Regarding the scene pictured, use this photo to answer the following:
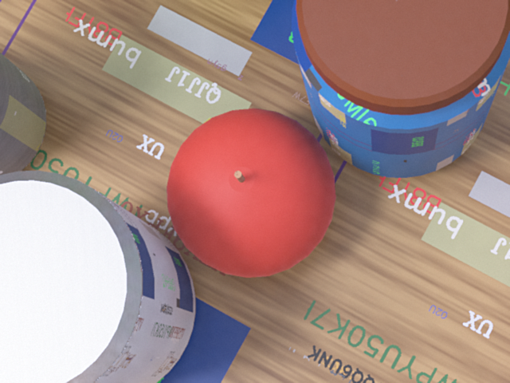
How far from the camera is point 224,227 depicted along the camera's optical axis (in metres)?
0.405

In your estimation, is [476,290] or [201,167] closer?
[201,167]

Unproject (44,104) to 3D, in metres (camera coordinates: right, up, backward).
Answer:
(-0.088, 0.036, -0.473)

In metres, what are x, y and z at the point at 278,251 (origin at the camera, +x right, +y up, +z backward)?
(0.008, -0.022, -0.410)

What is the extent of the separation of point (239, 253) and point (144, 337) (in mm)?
55

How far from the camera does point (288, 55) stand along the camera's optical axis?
469mm

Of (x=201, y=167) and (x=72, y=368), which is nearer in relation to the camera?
(x=72, y=368)

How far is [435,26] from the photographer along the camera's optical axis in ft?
1.133

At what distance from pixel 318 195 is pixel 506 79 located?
0.335ft

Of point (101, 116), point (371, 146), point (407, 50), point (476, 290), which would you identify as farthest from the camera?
point (101, 116)

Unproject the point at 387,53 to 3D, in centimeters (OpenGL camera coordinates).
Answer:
(4.0, 4.2, -34.6)

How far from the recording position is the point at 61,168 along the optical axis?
47.2 cm

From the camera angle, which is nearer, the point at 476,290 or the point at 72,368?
the point at 72,368

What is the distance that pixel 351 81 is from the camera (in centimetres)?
34.6

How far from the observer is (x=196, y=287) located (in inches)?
18.03

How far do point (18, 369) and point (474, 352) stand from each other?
0.183 metres

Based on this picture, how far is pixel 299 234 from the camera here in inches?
16.13

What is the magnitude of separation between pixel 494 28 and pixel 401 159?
8.0 cm

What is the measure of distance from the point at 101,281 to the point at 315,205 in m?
0.095

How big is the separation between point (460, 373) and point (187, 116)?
15.1 cm

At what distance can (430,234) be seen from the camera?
0.451m

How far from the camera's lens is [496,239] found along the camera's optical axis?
0.448 metres

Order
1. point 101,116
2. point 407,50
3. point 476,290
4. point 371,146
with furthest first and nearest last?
1. point 101,116
2. point 476,290
3. point 371,146
4. point 407,50
